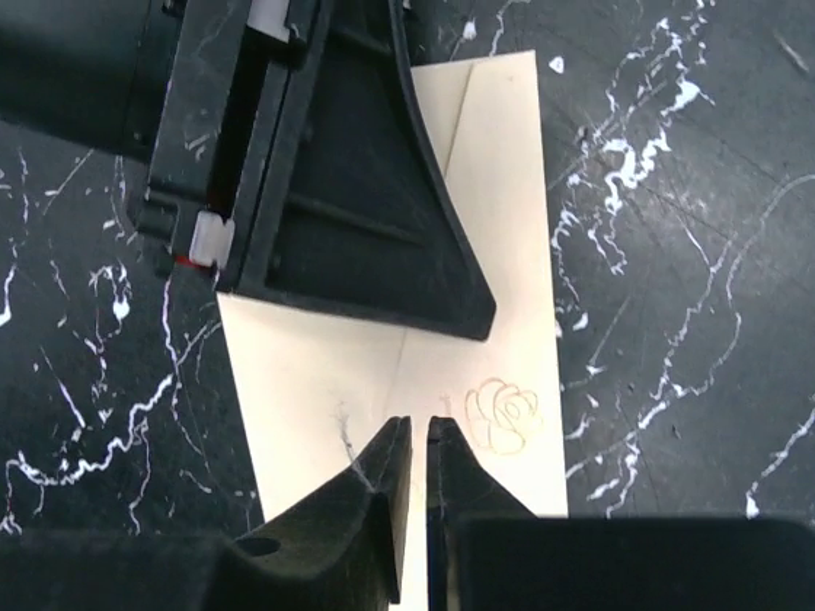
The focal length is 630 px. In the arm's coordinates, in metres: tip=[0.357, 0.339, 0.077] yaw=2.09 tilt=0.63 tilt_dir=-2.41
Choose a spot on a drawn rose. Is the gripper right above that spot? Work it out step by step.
Drawn rose: at (502, 415)
Spot straight below the gripper: (450, 362)
Gap right in the image ~ 0.018 m
Gap up in the image ~ -0.017 m
Image right, in the arm's axes = (cos(yaw), sin(yaw)) = (cos(2.09), sin(2.09)) = (-0.496, 0.868)
Image up, in the arm's axes = (-sin(yaw), cos(yaw)) = (-0.868, -0.496)
Move = gap right * image right + gap up * image up = 0.018 * (-0.496, 0.868) + (-0.017) * (-0.868, -0.496) = (0.006, 0.024) m
Goal = tip + move = (0.357, 0.339) + (0.006, 0.024) = (0.363, 0.363) m
Distance to move = sqrt(0.006**2 + 0.024**2) = 0.025 m
Lined up (within 0.02 m)? 0.025 >= 0.02, so no
